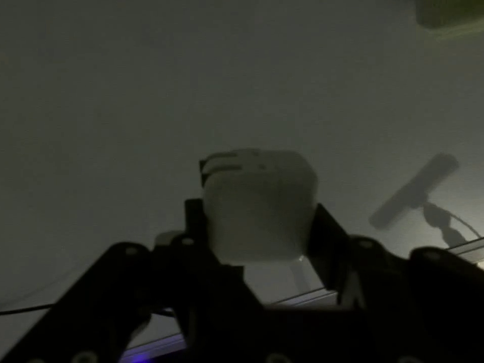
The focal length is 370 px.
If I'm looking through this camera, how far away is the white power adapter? Approximately 14.0 cm
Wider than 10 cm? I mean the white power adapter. No
